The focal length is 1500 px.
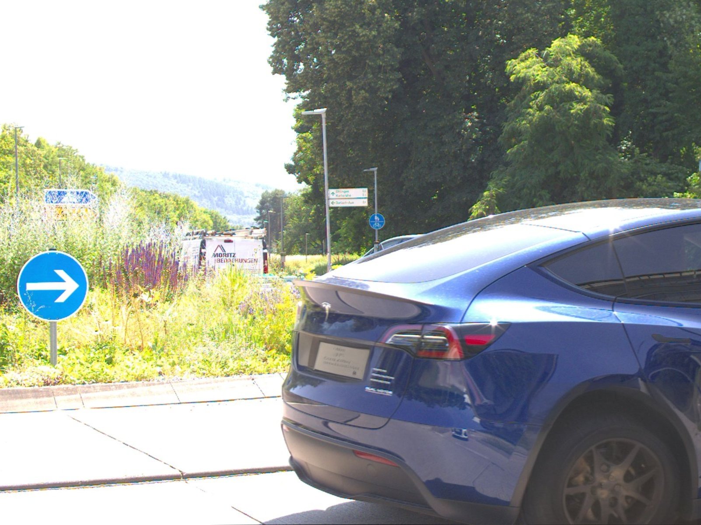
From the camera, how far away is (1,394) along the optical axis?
450 inches

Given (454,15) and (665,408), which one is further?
(454,15)

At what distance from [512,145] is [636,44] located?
6296 mm

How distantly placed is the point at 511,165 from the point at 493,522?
53313mm

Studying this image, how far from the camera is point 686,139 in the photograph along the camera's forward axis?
2279 inches

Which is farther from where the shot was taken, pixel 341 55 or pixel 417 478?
pixel 341 55

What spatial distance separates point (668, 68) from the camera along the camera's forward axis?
5758cm

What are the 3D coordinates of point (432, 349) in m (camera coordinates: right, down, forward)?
(0.34, 0.36, 6.27)

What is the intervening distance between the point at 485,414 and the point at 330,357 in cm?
72

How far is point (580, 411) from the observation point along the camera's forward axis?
246 inches

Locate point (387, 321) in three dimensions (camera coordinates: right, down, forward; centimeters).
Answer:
(16, 24, 623)

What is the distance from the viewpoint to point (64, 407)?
37.3ft

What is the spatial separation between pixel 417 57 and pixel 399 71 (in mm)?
3149

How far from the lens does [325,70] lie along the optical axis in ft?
195

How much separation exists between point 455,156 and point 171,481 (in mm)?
51220

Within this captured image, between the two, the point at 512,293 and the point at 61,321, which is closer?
the point at 512,293

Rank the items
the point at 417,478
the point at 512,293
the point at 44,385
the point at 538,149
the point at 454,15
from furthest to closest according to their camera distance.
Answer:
1. the point at 454,15
2. the point at 538,149
3. the point at 44,385
4. the point at 512,293
5. the point at 417,478

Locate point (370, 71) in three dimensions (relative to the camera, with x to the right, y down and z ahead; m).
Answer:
(0.78, -7.23, 57.07)

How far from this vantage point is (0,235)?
15.8m

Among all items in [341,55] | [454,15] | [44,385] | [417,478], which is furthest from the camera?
[454,15]

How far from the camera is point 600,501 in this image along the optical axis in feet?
21.1

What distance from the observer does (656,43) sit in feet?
190

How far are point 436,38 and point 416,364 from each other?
182ft
